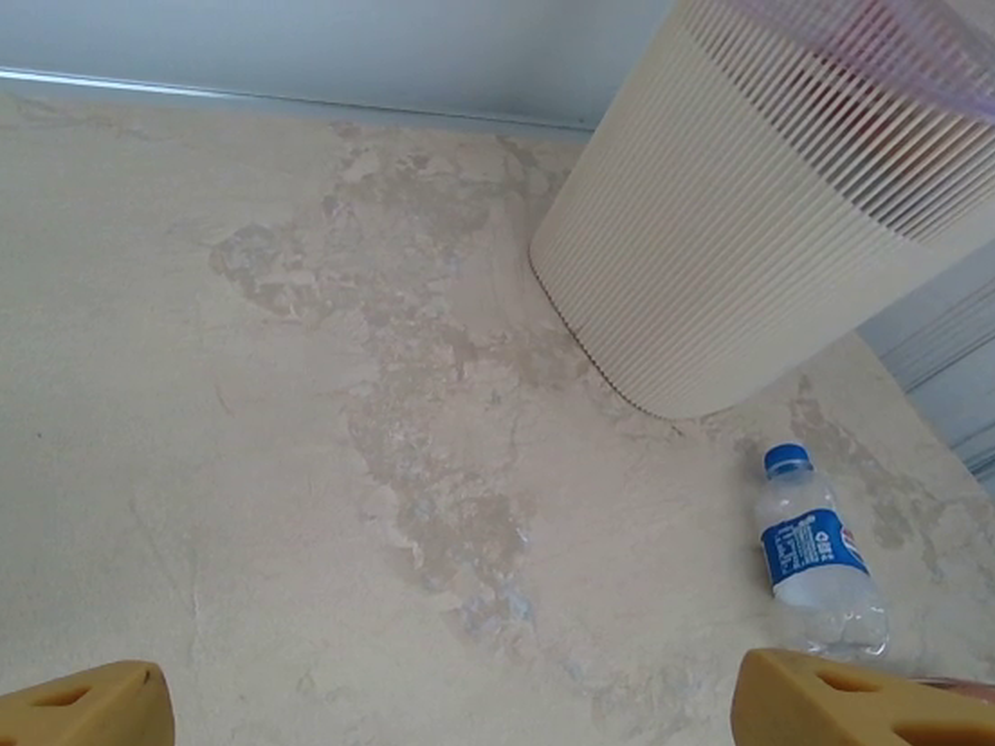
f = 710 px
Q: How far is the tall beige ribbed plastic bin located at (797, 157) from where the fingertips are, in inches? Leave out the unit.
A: 15
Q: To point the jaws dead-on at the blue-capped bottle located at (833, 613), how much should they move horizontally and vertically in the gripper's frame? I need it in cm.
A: right: 23, then down: 21
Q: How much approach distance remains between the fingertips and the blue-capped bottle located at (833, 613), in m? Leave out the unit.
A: 0.26
